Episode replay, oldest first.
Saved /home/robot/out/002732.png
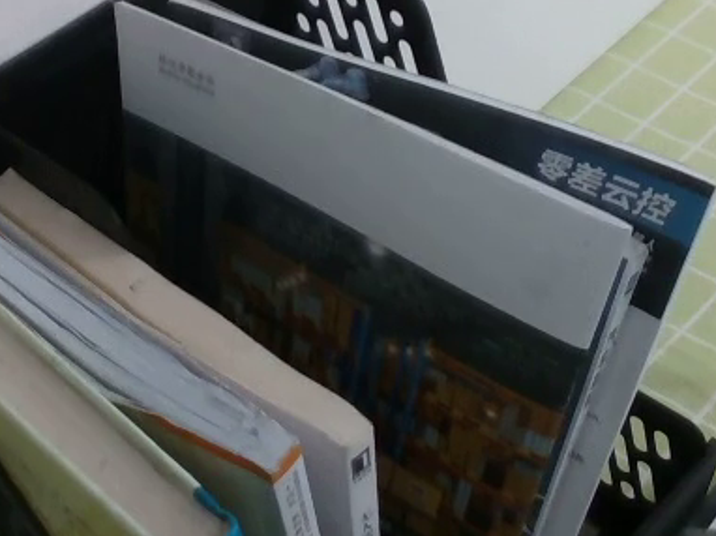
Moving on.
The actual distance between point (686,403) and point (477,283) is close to 27.8 cm.
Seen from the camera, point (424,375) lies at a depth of 43.0 cm.
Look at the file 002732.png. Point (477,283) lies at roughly 39.1 cm from the camera.
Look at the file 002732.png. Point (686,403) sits 62.2 cm from the camera.
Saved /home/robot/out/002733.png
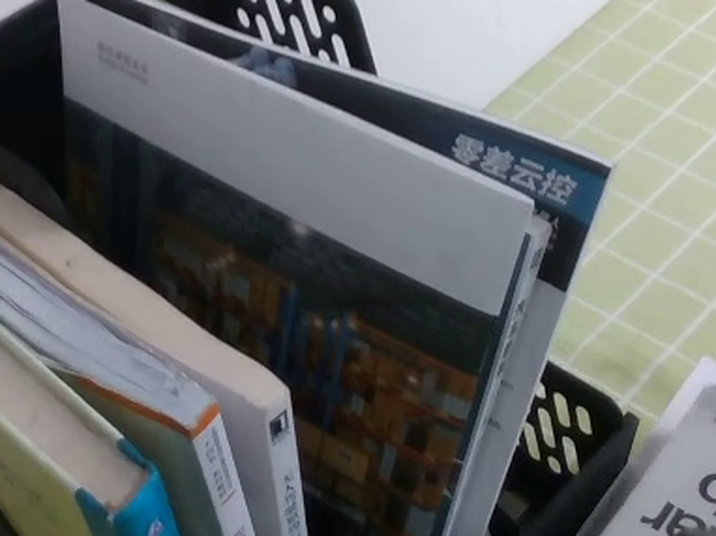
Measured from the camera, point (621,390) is 64.7 cm away.
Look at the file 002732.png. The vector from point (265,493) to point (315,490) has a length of 4.0 cm.
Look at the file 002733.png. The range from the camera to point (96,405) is 33.2 cm.
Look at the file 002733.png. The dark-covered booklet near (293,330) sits 46.9 cm from the camera.
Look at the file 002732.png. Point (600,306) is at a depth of 36.9 cm.
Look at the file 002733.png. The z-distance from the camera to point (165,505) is 33.0 cm.
